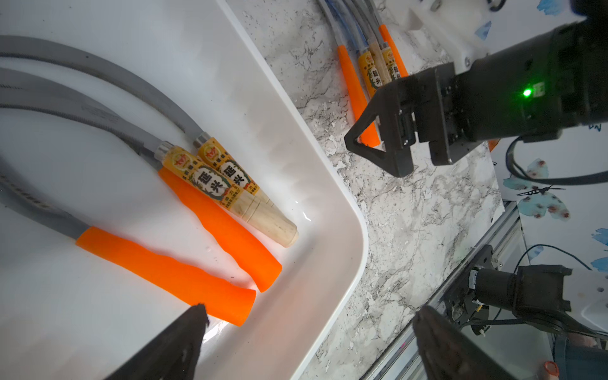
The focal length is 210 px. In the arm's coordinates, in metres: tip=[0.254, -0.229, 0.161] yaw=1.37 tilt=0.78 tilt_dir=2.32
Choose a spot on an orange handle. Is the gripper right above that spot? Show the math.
Orange handle: pixel (193, 285)
Where the gripper would land: (238, 265)
Error right in the picture ≈ -0.038 m
Error up in the picture ≈ -0.012 m
Picture right, in the arm's axes = (cos(yaw), sin(yaw)) = (cos(1.37), sin(1.37)) = (0.199, 0.980)
Picture up, in the arm's axes = (-sin(yaw), cos(yaw)) = (-0.980, 0.199)
Move = error right × picture right + error up × picture up = -0.038 × (0.199, 0.980) + (-0.012) × (-0.980, 0.199) = (0.004, -0.040) m
Goal = tip + move = (0.254, -0.229) + (0.004, -0.040) = (0.258, -0.269) m
Distance to move = √(0.004² + (-0.040)²) = 0.040 m
Lined up (within 0.02 m)? 0.040 ≥ 0.02, so no
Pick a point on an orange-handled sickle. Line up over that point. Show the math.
Orange-handled sickle: pixel (355, 89)
Where the gripper would land: (238, 265)
Error right in the picture ≈ 0.156 m
Error up in the picture ≈ 0.220 m
Picture right, in the arm's axes = (cos(yaw), sin(yaw)) = (cos(1.37), sin(1.37)) = (0.199, 0.980)
Picture up, in the arm's axes = (-sin(yaw), cos(yaw)) = (-0.980, 0.199)
Move = error right × picture right + error up × picture up = 0.156 × (0.199, 0.980) + 0.220 × (-0.980, 0.199) = (-0.185, 0.197) m
Goal = tip + move = (0.254, -0.229) + (-0.185, 0.197) = (0.069, -0.032) m
Distance to move = √((-0.185)² + 0.197²) = 0.270 m
Already lined up (within 0.02 m)? 0.270 ≥ 0.02, so no
